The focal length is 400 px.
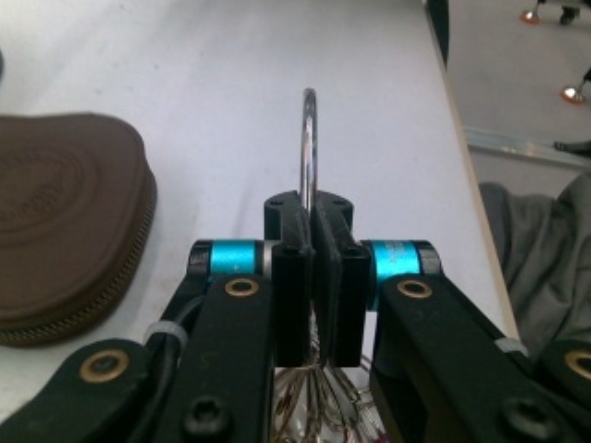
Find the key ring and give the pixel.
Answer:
[307, 139]

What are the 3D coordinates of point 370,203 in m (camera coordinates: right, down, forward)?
(0.038, -0.009, 0.210)

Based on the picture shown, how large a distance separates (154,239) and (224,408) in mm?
147

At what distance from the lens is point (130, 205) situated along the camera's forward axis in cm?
16.0

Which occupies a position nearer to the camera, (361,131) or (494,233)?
(361,131)

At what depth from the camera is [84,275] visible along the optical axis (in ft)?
0.452

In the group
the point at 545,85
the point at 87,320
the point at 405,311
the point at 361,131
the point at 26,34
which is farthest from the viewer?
the point at 545,85

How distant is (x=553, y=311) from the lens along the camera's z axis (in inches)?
11.09

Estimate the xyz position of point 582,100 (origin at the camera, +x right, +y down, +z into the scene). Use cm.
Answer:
(99.2, -41.9, 144.5)

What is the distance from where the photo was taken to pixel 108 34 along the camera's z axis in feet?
0.916

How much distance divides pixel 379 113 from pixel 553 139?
130.6 cm

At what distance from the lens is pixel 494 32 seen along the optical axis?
168.9 centimetres

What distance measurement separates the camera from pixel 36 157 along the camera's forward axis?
6.67 inches

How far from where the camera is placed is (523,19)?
1783 mm

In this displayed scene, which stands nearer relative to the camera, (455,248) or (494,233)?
(455,248)

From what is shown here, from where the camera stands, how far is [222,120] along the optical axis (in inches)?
9.30

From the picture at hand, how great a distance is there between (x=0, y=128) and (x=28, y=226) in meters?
0.065

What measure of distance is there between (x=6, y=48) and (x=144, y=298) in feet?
0.723
